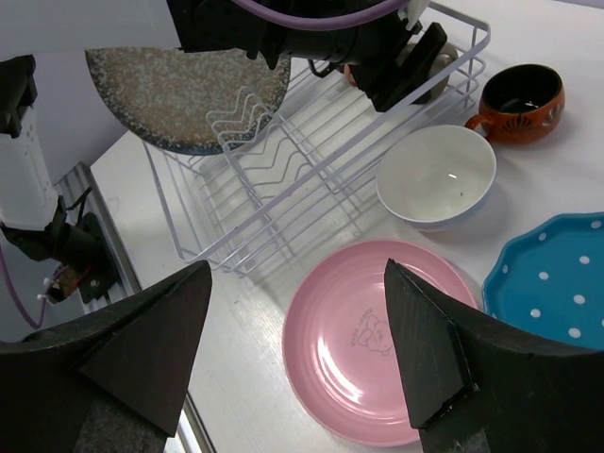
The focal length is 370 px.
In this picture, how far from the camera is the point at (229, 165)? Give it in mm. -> I'd say 613 millimeters.
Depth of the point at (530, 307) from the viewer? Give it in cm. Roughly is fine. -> 33 centimeters.
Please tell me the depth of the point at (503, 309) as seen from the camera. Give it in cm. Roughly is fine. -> It's roughly 34 centimeters from the lens.
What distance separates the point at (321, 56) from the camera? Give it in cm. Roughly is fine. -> Around 34 centimeters.
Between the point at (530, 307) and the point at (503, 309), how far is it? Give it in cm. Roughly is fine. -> Roughly 2 centimeters in a straight line.
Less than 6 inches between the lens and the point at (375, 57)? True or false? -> False.
